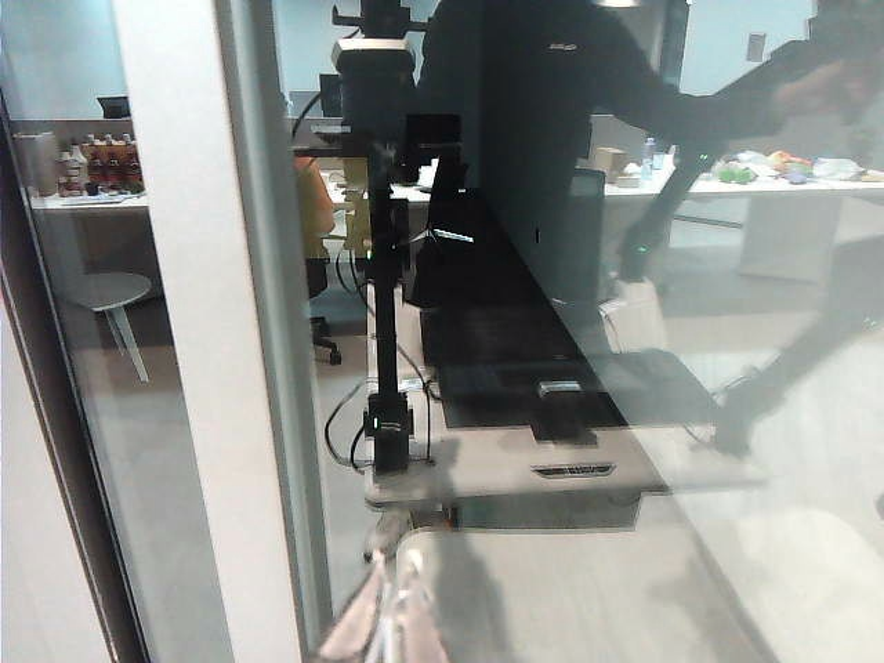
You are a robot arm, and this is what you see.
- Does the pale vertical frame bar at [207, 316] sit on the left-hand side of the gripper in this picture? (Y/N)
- Y.
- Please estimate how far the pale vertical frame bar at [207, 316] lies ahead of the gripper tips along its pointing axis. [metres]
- About 0.177 metres.
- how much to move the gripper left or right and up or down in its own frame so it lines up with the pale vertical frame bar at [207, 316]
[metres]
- Left 0.100 metres, then down 0.047 metres.
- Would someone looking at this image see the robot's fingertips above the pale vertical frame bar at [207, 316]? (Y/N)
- N.
